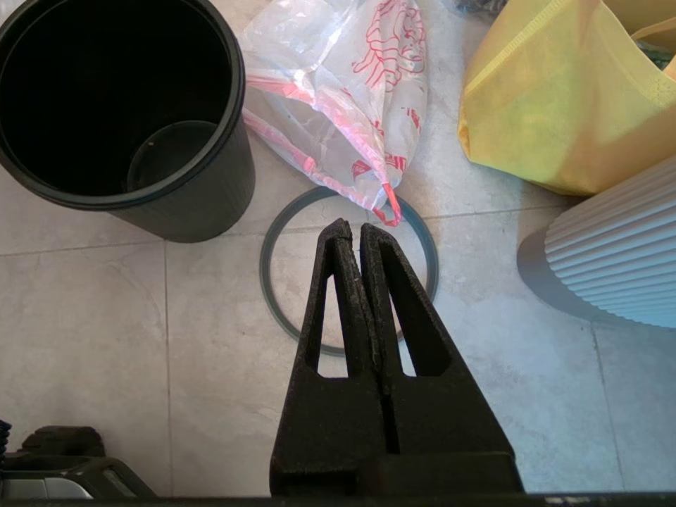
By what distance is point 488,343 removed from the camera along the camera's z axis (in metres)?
0.656

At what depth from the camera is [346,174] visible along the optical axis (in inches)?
23.85

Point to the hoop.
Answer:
(266, 282)

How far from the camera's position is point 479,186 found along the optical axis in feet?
2.262

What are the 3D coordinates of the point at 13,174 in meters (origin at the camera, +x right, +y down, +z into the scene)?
(-0.310, -0.076, 0.421)

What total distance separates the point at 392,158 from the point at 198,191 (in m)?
0.219

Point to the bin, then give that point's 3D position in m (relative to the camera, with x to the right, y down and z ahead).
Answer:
(194, 197), at (-0.149, -0.058, 0.469)

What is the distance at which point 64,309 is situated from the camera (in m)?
0.645

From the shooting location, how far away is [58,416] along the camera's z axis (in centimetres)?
62.1

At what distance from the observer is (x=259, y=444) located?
2.045 feet

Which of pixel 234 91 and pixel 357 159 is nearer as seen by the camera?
pixel 234 91

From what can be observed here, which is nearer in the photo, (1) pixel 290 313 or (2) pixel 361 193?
(2) pixel 361 193

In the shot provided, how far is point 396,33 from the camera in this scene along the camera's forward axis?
0.617 metres

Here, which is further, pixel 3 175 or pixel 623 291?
pixel 3 175

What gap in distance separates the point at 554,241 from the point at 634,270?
0.367ft

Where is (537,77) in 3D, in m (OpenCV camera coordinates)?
(0.232, -0.206, 0.536)

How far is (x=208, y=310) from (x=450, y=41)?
554 millimetres

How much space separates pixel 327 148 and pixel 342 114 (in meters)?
0.123

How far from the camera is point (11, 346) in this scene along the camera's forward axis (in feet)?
2.081
